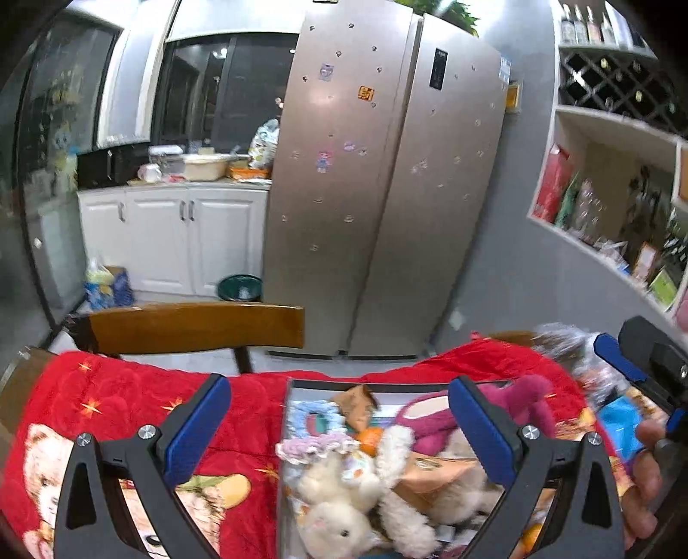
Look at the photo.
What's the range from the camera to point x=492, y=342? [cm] 39.0 centimetres
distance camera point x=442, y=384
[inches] 11.7 inches
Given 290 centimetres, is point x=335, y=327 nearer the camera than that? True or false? true
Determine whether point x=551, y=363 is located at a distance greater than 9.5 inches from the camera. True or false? true
